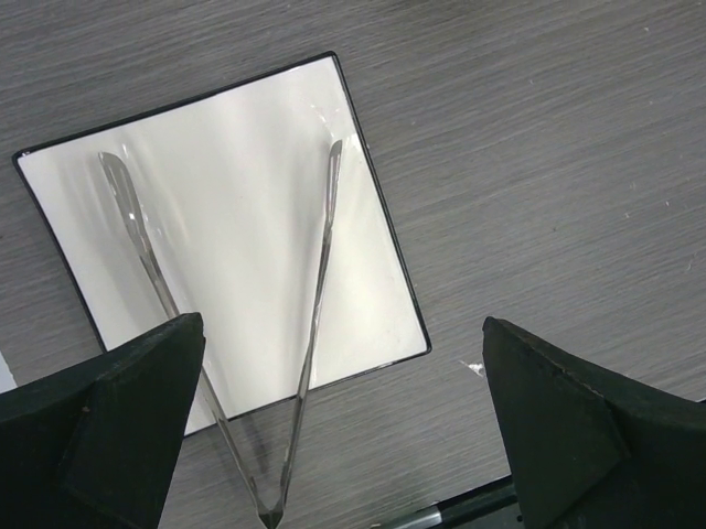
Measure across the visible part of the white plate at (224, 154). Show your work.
Actual size ≈ 21.1 cm
Edge pixels: (84, 298), (381, 200)
Apparent size = sqrt((381 - 84)^2 + (298 - 200)^2) = 313 px
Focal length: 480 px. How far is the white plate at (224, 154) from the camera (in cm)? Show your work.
Depth = focal length * actual size / apparent size = 480 * 21.1 / 313 = 32.4 cm
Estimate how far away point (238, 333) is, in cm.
33.6
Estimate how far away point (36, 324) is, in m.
0.333
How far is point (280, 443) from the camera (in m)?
0.365
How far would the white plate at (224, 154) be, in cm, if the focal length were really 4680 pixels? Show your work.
Depth = focal length * actual size / apparent size = 4680 * 21.1 / 313 = 315.5 cm
